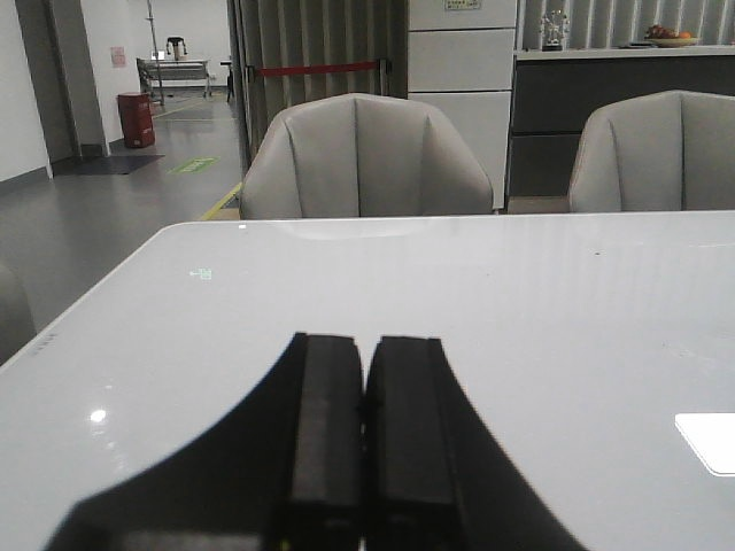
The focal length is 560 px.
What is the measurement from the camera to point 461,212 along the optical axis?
3.550 feet

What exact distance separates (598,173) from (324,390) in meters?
1.017

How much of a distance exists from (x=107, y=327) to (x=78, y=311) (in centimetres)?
6.4

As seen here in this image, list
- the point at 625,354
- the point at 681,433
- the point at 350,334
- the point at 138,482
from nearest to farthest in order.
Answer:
the point at 138,482 → the point at 681,433 → the point at 625,354 → the point at 350,334

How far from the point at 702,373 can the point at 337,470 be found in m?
0.482

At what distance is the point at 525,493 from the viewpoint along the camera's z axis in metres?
0.071

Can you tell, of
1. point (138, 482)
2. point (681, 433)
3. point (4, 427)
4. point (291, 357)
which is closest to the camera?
point (138, 482)

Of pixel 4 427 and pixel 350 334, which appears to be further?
pixel 350 334

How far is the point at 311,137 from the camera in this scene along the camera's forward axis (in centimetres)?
113.0

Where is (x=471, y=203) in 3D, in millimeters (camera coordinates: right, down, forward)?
(195, -88, 1069)

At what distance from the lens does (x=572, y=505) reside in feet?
1.107

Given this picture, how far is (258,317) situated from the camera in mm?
587

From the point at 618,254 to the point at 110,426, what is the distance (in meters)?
0.607

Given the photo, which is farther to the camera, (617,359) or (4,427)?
(617,359)

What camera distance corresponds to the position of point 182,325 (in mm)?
576

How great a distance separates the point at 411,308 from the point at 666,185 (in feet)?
2.303

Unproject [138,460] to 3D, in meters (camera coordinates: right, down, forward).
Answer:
(-0.156, 0.143, 0.386)

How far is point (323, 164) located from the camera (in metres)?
1.134

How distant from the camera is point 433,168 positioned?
1.115 meters

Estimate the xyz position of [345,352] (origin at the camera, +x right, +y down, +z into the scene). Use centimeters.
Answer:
(-0.4, 1.9, 10.6)

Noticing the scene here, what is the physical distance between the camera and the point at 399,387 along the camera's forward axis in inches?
3.66

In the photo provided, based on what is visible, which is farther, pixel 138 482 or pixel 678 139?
pixel 678 139

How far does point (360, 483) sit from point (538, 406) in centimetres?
38.6
